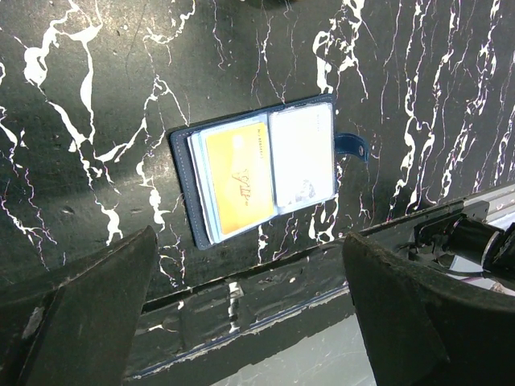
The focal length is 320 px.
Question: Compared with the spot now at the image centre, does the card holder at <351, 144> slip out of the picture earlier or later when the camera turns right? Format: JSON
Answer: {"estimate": "later"}

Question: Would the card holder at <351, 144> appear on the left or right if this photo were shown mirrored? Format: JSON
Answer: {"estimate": "left"}

